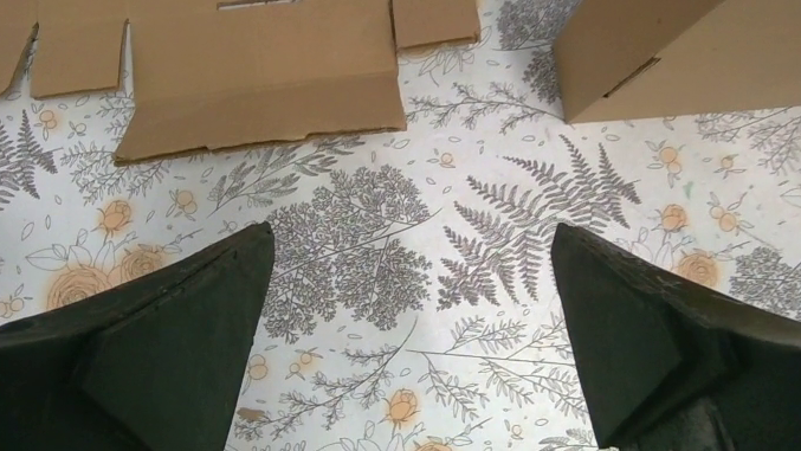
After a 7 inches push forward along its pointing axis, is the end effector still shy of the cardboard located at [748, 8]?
no

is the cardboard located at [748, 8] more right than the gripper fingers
yes

